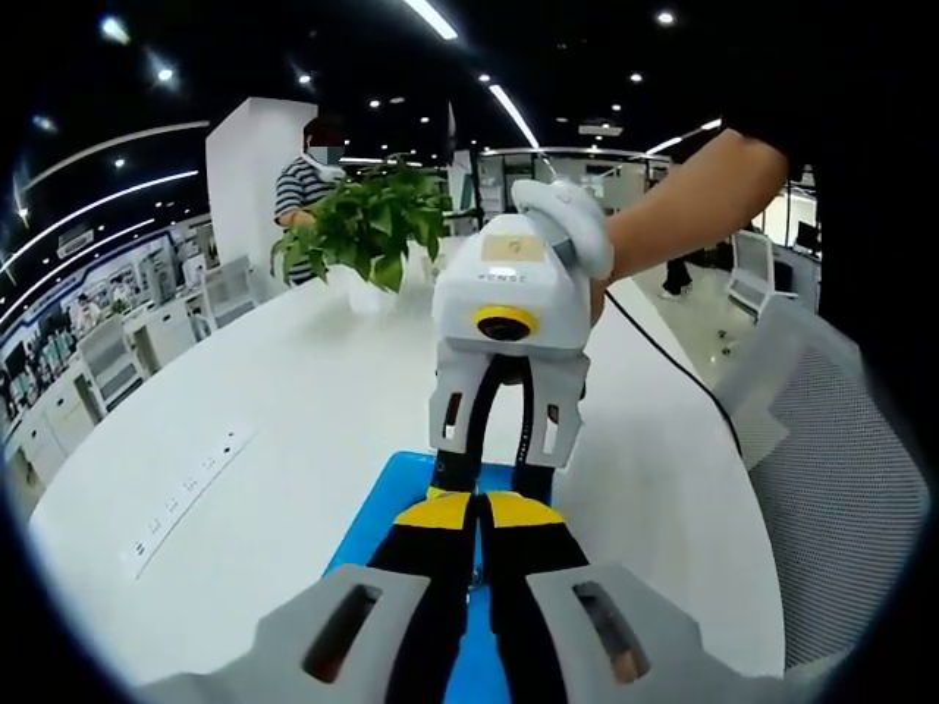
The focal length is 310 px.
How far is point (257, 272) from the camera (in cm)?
233.8
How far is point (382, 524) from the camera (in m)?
0.193
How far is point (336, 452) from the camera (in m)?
0.299
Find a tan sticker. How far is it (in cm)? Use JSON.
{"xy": [501, 248], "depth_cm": 12.1}
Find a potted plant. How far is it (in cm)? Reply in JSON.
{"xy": [363, 228], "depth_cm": 51.7}
